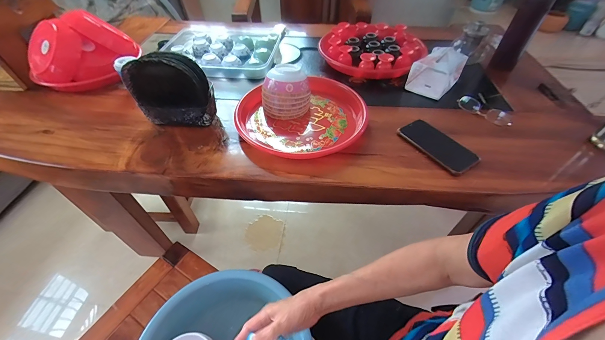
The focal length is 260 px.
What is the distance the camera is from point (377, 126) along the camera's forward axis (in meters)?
0.61

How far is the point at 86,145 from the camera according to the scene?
1.864 feet

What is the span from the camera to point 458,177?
0.50 metres

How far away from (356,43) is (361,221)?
75.3 cm

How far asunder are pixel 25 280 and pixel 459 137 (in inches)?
72.85

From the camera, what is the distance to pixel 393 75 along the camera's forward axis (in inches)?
29.39

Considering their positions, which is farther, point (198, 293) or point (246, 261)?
point (246, 261)

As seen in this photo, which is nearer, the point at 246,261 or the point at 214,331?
the point at 214,331

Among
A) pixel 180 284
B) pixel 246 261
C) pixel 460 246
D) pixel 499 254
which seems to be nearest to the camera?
pixel 499 254

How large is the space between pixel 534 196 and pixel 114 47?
106.8 centimetres

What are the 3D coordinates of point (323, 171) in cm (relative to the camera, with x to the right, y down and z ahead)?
(4.0, 0.3, 50.9)

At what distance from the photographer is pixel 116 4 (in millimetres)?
1611

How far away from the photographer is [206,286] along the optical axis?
55.0 cm

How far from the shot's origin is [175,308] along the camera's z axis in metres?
0.52

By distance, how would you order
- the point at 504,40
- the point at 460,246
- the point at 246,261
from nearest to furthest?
the point at 460,246, the point at 504,40, the point at 246,261

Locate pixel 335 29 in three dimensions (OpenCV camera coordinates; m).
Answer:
(0.104, -0.451, 0.841)

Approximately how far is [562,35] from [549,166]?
163.4 centimetres

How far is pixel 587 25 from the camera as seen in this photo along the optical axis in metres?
1.58

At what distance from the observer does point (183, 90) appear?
0.53 metres

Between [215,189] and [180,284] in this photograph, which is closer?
[215,189]

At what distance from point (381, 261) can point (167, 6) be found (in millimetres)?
2112

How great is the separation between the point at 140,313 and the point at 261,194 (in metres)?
0.42

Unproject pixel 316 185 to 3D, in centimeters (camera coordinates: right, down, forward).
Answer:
(2.7, 3.0, 49.8)
